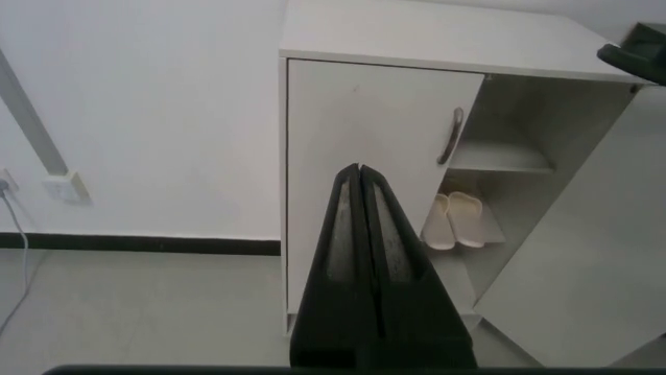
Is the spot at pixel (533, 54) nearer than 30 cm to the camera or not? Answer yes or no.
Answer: no
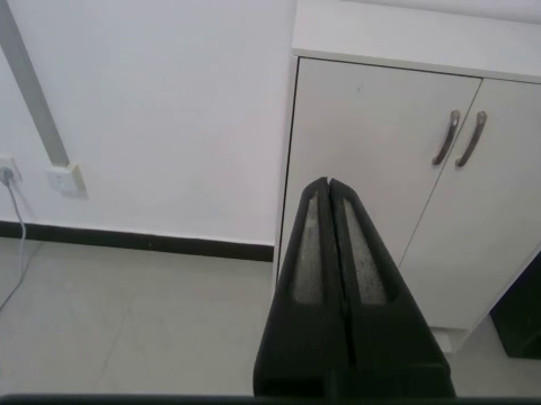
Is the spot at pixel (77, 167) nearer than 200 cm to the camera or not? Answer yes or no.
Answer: yes
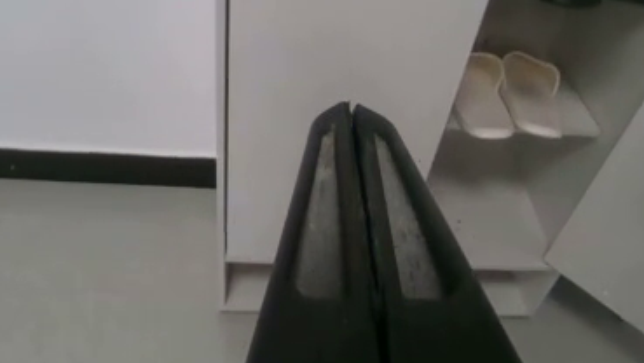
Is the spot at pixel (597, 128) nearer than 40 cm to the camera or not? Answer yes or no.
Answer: no
